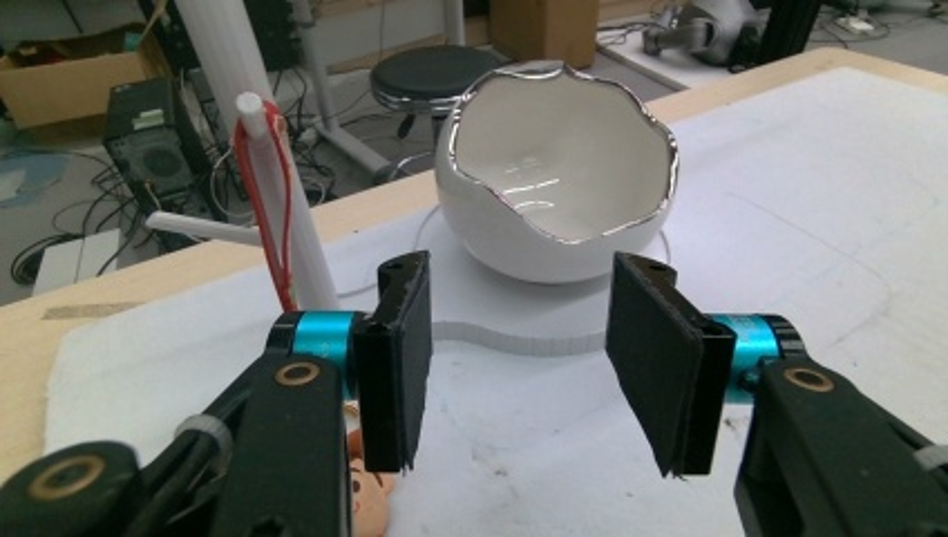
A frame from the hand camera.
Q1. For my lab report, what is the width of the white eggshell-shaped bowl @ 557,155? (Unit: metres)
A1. 0.123

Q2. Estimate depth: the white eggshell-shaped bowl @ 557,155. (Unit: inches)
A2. 12.8

